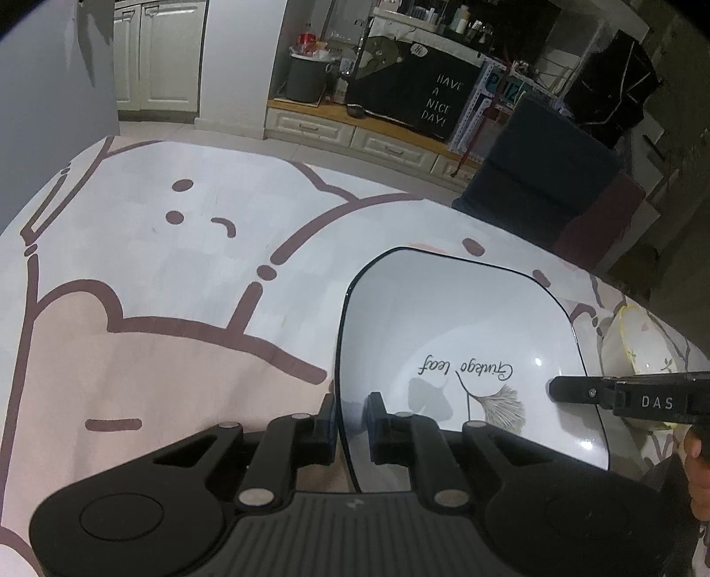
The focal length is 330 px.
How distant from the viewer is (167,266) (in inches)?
8.18

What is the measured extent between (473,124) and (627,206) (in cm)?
106.5

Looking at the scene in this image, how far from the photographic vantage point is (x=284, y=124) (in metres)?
1.593

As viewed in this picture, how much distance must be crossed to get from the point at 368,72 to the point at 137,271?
1754 mm

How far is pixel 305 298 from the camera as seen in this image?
0.737 feet

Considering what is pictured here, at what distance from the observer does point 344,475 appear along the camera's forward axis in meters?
0.165

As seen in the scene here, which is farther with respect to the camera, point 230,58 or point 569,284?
point 230,58

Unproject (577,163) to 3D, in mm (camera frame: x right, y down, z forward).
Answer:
(655, -470, 722)

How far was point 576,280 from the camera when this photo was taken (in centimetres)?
34.0

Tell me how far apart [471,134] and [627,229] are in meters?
1.347

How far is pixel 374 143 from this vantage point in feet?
5.421

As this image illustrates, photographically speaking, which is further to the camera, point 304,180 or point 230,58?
point 230,58

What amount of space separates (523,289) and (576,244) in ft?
6.504

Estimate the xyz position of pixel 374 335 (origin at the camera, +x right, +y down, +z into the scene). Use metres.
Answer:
(0.011, 0.006, 0.174)

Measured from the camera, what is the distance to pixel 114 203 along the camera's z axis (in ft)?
0.737

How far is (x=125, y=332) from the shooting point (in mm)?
174

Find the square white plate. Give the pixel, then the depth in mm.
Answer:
(466, 337), 202 mm

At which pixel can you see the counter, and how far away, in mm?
(155, 275), 201 mm

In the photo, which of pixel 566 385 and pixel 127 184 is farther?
pixel 127 184
